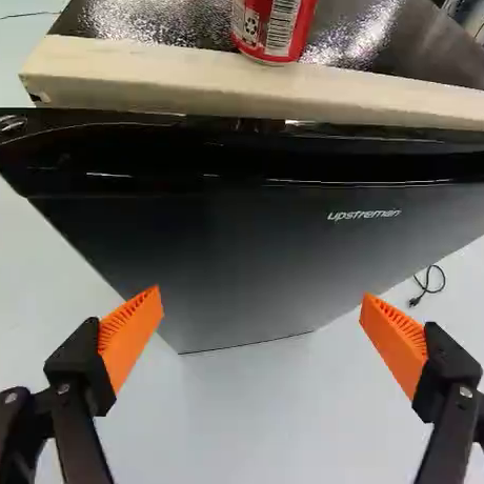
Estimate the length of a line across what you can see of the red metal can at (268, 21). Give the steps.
True size ~ 5.4 cm
Edge pixels: (233, 21), (310, 21)
Size in the image = 310 - 233 = 77 px
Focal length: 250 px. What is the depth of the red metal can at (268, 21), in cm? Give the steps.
Distance = focal length * true size / size in the image = 250 * 5.4 / 77 = 17.5 cm
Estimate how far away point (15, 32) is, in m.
1.439
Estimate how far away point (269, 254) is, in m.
0.276
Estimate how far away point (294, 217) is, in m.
0.220
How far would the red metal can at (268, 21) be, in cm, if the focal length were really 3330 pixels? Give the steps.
Distance = focal length * true size / size in the image = 3330 * 5.4 / 77 = 233.5 cm
